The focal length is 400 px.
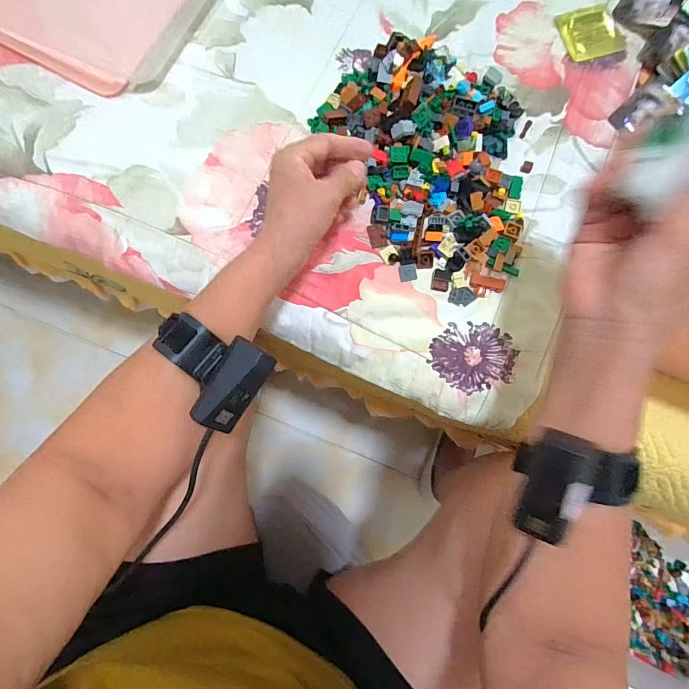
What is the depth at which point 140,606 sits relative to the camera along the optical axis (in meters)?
0.42

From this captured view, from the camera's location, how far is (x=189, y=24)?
0.45m

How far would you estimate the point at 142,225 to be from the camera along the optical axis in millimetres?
406

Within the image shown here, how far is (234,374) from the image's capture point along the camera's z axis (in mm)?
286

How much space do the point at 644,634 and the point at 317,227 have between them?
0.97m

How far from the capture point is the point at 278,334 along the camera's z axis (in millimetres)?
408

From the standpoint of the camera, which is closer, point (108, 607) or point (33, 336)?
point (108, 607)

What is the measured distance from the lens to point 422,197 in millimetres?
409

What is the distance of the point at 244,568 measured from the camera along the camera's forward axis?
1.670ft

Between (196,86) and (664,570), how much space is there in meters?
1.10

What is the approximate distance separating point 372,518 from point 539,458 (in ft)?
2.00

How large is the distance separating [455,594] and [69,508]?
0.31 metres

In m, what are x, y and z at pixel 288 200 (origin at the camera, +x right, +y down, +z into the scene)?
(-0.043, -0.110, 0.313)

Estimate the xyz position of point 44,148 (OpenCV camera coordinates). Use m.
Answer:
(-0.308, -0.200, 0.418)

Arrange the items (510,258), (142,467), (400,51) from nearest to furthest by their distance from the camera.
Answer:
(142,467)
(510,258)
(400,51)

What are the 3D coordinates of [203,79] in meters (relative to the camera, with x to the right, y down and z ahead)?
(-0.151, -0.283, 0.440)

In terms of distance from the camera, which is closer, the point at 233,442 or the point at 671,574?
the point at 233,442

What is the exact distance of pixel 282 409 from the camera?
83.5 cm

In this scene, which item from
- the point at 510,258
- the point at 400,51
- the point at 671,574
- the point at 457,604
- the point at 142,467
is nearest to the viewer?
the point at 142,467

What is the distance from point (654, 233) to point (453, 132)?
0.24m

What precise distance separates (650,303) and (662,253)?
0.098 feet

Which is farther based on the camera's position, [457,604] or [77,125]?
[77,125]

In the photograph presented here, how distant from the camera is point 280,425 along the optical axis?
2.720 feet
